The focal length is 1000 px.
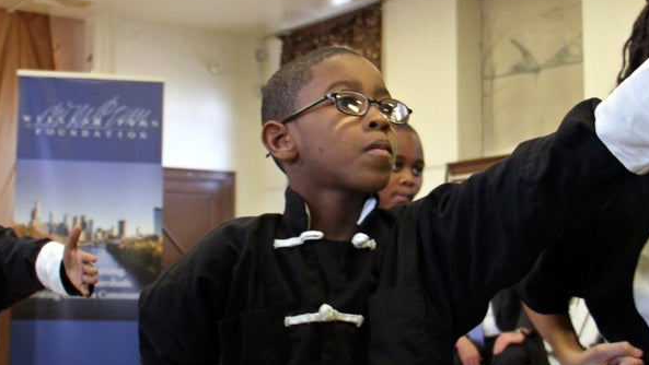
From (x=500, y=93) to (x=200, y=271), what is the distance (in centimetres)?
873

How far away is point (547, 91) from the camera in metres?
9.46

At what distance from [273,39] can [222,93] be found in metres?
0.96

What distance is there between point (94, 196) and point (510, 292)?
288 cm

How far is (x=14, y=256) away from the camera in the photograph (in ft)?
9.16

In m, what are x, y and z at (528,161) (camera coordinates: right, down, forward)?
(0.28, -0.03, 1.37)

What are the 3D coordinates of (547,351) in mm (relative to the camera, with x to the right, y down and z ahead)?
(1443, 1092, 6332)

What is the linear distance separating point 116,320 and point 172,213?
18.5 ft

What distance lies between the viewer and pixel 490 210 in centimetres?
144

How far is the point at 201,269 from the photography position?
1.58 m

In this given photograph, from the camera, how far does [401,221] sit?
1.63 metres

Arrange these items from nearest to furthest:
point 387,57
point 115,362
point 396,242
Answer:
point 396,242, point 115,362, point 387,57

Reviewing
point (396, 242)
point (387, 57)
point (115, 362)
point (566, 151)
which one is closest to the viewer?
point (566, 151)

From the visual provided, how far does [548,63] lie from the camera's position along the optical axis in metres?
9.48

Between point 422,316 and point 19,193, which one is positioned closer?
point 422,316

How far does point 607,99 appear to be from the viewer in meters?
1.28

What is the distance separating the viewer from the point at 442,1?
10.3m

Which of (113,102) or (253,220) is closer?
(253,220)

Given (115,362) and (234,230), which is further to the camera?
(115,362)

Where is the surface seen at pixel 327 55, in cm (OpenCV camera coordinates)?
(1, -22, 176)

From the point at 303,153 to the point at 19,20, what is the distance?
10583 millimetres

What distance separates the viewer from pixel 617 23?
848 cm

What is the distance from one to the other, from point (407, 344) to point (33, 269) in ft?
5.10
